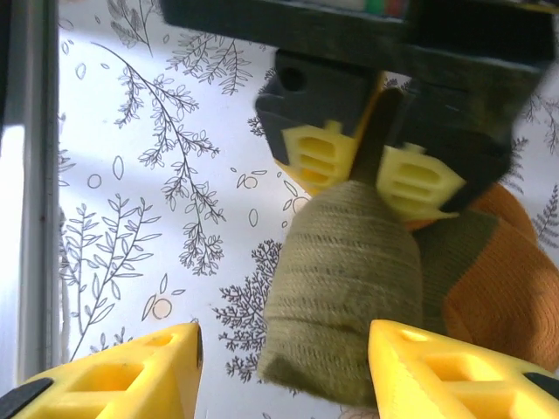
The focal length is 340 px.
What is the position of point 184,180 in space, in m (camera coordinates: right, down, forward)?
(-0.043, -0.013, 0.152)

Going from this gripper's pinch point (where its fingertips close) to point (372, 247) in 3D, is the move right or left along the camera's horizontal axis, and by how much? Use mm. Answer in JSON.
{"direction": "right", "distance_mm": 25}

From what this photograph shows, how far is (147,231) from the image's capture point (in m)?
0.142

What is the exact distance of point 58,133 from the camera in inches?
5.96

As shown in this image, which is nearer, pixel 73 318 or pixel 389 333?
pixel 389 333

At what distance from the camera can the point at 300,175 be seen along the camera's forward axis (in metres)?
0.114

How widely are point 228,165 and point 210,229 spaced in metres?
0.031

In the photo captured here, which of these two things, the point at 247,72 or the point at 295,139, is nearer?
the point at 295,139

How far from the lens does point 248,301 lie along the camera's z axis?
5.43 inches

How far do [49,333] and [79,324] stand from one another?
0.010 m

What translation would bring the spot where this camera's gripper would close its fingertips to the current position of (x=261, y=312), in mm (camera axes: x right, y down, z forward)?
(-9, 6, 44)

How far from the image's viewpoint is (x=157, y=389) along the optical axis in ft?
0.203

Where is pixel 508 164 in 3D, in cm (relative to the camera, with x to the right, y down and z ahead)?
(4.4, -0.9, 6.6)

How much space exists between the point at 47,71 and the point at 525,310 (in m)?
0.230

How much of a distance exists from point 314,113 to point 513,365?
2.56 inches

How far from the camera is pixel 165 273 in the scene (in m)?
0.137

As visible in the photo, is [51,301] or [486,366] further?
[51,301]

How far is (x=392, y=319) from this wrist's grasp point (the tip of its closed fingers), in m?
0.030

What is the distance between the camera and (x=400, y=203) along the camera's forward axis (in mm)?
105

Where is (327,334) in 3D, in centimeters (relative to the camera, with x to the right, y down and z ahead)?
(1.2, 3.4, 9.2)

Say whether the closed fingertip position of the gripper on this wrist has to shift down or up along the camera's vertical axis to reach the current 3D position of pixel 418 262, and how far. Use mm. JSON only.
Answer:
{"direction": "up", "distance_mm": 18}

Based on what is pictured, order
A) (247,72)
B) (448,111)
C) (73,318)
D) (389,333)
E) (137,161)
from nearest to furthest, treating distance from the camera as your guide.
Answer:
(448,111)
(389,333)
(73,318)
(137,161)
(247,72)

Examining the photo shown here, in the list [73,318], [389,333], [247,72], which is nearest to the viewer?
[389,333]

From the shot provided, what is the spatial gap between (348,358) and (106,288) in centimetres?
9.7

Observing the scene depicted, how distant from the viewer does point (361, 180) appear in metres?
0.105

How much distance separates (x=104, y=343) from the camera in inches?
4.97

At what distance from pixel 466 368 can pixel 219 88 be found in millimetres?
153
